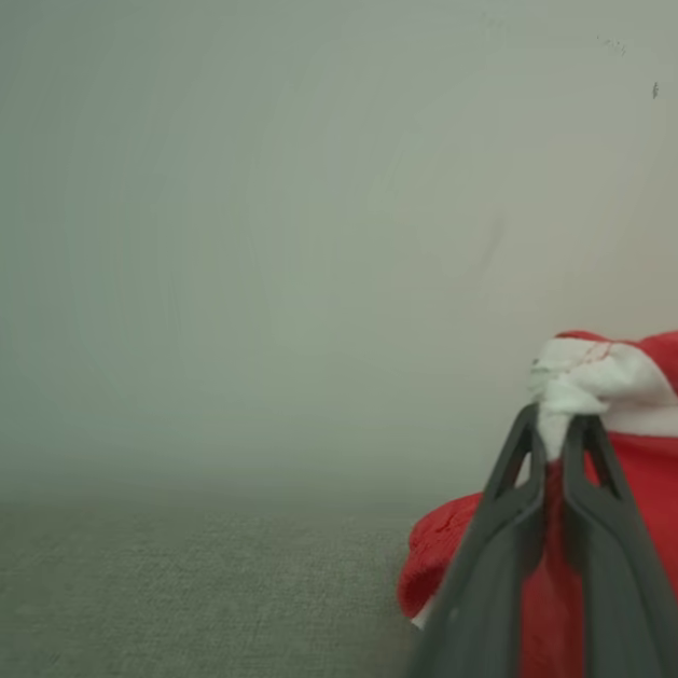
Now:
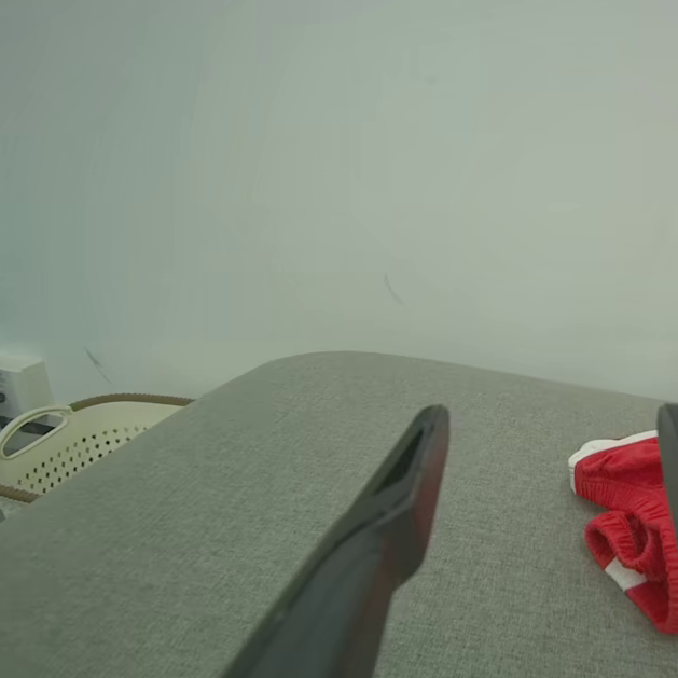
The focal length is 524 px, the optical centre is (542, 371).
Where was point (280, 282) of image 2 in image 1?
out of view
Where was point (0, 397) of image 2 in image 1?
out of view
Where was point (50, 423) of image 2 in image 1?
out of view
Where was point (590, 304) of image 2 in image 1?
[354, 351]
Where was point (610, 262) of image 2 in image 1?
[389, 277]
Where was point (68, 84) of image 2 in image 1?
out of view
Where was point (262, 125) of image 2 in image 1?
out of view
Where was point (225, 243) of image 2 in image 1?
out of view
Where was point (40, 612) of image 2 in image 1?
out of view
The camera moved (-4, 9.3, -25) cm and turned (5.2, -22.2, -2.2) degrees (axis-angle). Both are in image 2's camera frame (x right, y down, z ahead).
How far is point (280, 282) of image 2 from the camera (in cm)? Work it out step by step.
Match in image 1: out of view, so can't triangulate
Depth by eye ~ 63.9 cm
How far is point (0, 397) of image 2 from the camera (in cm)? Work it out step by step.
Match in image 1: out of view, so can't triangulate
Depth by eye ~ 71.3 cm
